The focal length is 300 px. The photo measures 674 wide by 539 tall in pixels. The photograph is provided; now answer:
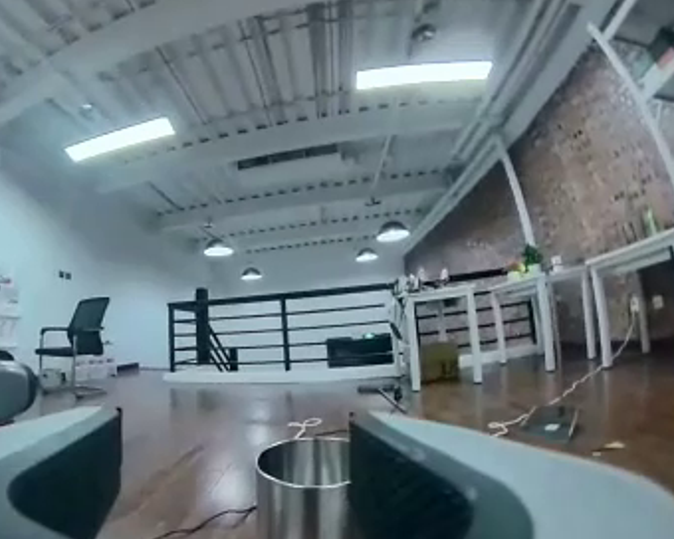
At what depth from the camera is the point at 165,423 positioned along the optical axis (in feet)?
4.76

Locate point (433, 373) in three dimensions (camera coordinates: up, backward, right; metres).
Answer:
(-0.903, -2.684, 0.877)

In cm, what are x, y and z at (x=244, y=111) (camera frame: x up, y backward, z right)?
(177.1, -297.0, -92.9)

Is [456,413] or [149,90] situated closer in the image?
[456,413]

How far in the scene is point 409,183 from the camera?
208.22 inches

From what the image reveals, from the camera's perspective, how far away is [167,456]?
3.299ft

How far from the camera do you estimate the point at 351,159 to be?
4.15 meters

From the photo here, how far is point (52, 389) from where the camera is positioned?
1.74 meters

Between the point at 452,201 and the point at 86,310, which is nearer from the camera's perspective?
the point at 86,310

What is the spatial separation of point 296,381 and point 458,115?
3.55 metres

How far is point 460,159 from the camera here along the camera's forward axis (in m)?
4.42

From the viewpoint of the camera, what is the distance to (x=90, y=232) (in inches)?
119.29

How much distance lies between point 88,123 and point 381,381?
4047 mm

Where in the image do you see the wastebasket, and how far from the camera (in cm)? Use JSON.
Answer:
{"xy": [306, 526], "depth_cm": 39.2}

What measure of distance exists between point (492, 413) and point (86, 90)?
157.33 inches

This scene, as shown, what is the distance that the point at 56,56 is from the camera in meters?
1.36

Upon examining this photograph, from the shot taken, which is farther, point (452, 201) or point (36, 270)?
point (452, 201)

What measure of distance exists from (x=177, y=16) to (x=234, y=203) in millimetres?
3635
